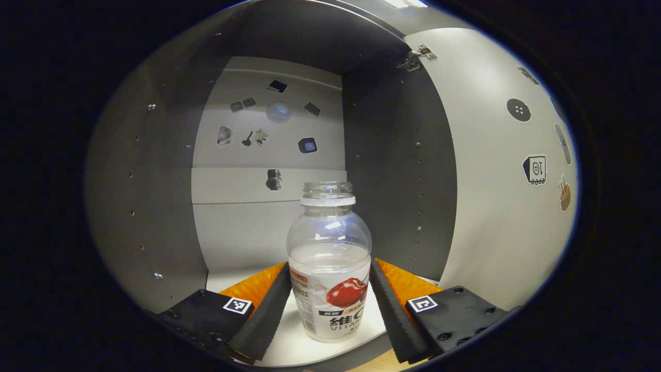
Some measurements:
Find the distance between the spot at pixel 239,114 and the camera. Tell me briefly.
The spot at pixel 239,114 lies at roughly 11.0 in from the camera.

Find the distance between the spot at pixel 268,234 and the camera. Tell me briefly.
The spot at pixel 268,234 lies at roughly 12.0 in from the camera.

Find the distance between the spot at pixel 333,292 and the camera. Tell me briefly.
The spot at pixel 333,292 lies at roughly 3.6 in from the camera.

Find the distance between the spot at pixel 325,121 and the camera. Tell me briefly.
The spot at pixel 325,121 lies at roughly 15.3 in from the camera.

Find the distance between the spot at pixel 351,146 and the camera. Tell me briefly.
The spot at pixel 351,146 lies at roughly 15.3 in from the camera.

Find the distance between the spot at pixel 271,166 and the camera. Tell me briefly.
The spot at pixel 271,166 lies at roughly 12.3 in from the camera.

